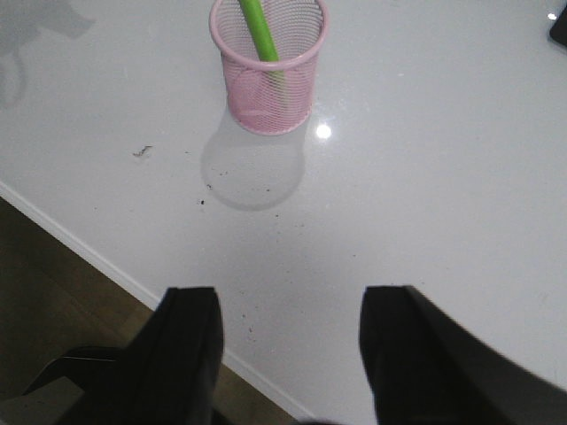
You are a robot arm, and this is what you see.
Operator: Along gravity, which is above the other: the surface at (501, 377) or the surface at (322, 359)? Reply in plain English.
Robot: It's the surface at (501, 377).
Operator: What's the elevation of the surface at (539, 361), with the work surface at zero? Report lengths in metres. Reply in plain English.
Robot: Its height is 0.000 meters.
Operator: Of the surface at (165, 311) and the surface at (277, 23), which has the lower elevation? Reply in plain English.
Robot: The surface at (277, 23) is lower.
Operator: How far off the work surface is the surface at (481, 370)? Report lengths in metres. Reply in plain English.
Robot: It's 0.264 meters up.
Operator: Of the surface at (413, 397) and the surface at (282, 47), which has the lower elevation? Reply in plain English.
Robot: The surface at (282, 47) is lower.
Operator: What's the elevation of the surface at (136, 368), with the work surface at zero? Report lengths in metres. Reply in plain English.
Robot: Its height is 0.256 meters.
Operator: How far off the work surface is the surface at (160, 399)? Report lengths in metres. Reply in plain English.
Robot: Its height is 0.262 meters.
